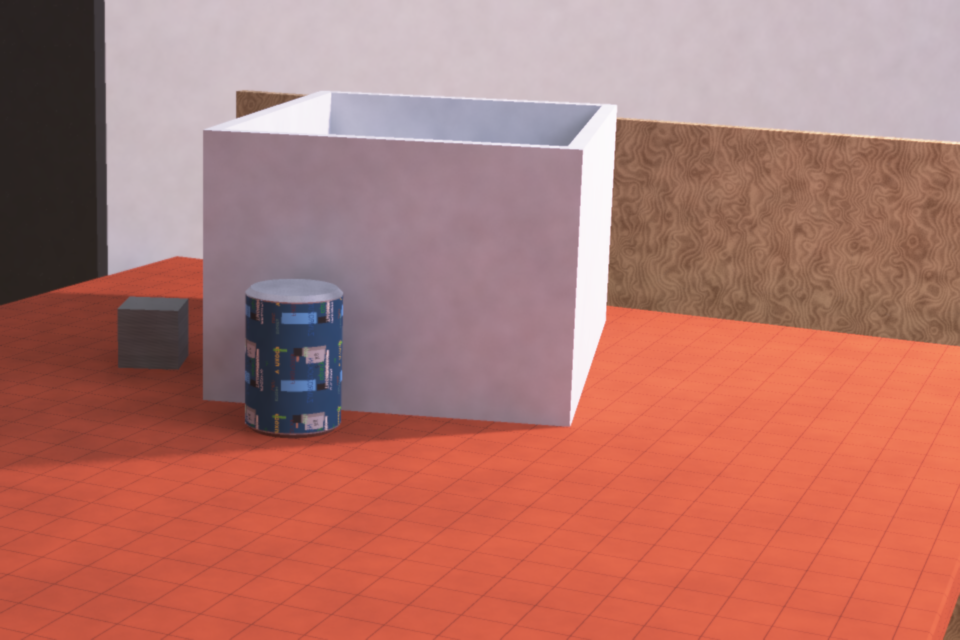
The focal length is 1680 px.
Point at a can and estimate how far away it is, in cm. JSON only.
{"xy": [293, 357], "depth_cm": 125.6}
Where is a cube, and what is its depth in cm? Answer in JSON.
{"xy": [152, 333], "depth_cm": 145.7}
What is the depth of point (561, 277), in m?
1.308
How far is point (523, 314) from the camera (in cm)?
131.9
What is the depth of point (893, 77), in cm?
570.7
